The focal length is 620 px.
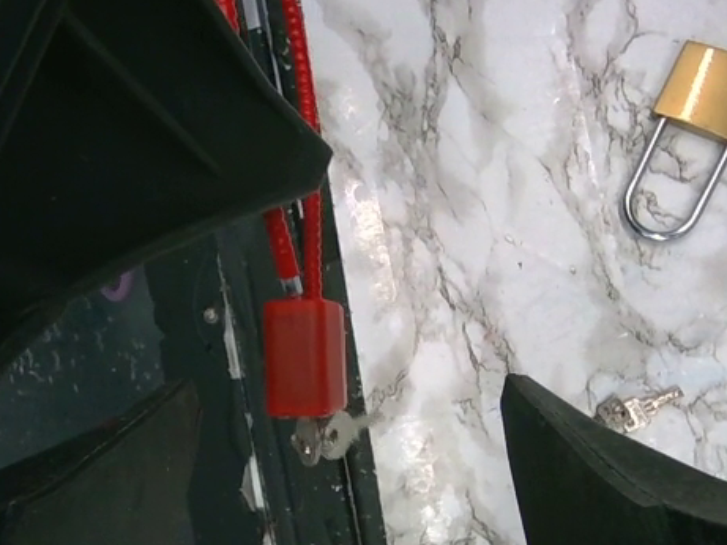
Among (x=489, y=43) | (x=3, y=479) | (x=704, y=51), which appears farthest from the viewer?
(x=489, y=43)

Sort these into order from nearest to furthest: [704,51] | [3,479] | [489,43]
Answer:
1. [3,479]
2. [704,51]
3. [489,43]

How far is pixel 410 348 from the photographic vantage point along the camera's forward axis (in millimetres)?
417

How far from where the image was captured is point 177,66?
120mm

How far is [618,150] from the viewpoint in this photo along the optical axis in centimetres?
38.5

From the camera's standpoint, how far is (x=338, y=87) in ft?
1.43

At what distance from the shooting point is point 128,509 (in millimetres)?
102

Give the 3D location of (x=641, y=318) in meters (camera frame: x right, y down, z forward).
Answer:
(0.172, 0.029, 0.379)

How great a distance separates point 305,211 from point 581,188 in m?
0.27

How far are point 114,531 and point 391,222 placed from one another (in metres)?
0.34

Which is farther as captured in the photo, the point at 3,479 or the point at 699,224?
the point at 699,224

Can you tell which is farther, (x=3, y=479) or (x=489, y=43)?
(x=489, y=43)

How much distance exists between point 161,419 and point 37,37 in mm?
70

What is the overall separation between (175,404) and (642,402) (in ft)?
1.08

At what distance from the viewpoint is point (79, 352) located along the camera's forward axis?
487mm

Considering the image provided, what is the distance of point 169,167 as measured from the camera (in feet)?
0.40

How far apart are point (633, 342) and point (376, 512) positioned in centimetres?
20.6

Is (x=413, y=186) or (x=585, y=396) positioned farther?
(x=413, y=186)

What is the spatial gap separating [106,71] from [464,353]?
336 mm

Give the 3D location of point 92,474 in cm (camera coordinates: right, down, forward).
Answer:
(-4.0, 3.0, 9.0)

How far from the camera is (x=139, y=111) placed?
0.11 metres

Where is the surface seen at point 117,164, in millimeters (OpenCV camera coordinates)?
(-44, -19, 112)

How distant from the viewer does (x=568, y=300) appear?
39.1 cm
